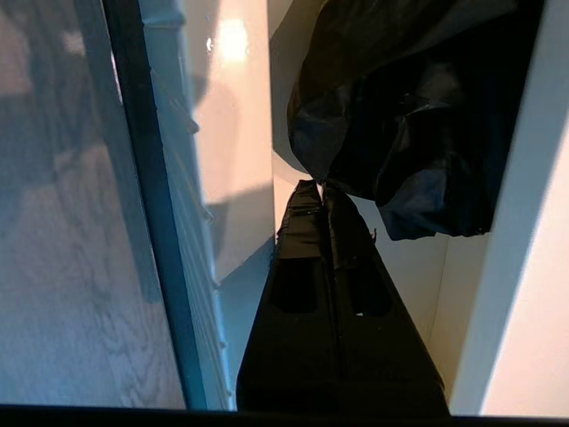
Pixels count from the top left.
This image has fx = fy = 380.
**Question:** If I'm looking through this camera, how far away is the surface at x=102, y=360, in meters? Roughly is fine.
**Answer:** The camera is 0.59 m from the surface at x=102, y=360.

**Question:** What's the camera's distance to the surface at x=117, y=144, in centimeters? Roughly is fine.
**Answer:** 47 cm, roughly.

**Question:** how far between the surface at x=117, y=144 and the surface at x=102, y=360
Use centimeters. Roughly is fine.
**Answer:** approx 35 cm

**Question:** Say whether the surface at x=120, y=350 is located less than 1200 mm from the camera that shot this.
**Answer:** yes

